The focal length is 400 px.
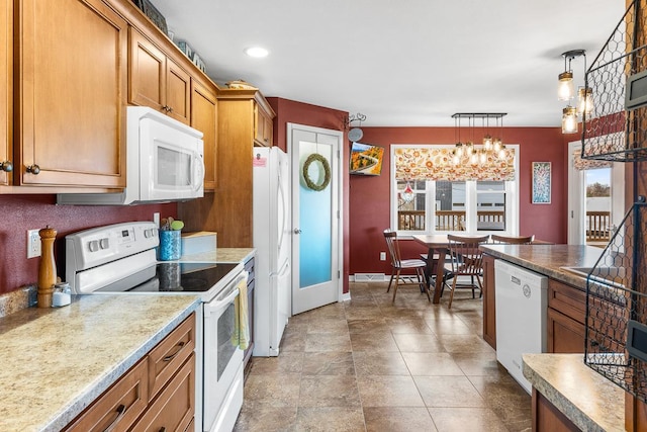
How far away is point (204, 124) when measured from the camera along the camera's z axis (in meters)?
2.89

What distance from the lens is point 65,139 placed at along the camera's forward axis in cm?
136

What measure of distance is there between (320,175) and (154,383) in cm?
361

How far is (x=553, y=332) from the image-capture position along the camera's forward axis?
224cm

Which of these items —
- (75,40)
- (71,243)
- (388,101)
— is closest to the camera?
(75,40)

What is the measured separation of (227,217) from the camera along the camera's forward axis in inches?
126

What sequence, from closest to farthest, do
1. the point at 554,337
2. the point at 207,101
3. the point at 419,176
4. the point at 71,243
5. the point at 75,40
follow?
the point at 75,40 < the point at 71,243 < the point at 554,337 < the point at 207,101 < the point at 419,176

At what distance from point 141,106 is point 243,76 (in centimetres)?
191

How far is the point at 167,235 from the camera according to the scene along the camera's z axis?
2664mm

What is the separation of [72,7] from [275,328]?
2480 millimetres

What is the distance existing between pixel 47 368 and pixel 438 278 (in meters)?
4.33

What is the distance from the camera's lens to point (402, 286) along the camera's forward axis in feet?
18.6

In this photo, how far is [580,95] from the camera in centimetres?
241

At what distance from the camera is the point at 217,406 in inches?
75.4

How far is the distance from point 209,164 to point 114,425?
2.26m

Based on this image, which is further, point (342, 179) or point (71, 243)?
point (342, 179)

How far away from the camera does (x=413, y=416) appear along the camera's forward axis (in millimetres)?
2338

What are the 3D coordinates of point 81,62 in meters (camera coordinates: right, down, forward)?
(-0.88, -0.56, 1.45)

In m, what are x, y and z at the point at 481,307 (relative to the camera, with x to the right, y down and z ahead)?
(1.85, 1.06, 4.63)

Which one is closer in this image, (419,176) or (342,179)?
(342,179)

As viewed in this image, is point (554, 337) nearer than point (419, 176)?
Yes

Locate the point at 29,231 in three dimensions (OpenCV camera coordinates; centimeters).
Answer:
(-117, 6, 158)

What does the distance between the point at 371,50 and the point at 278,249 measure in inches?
67.8
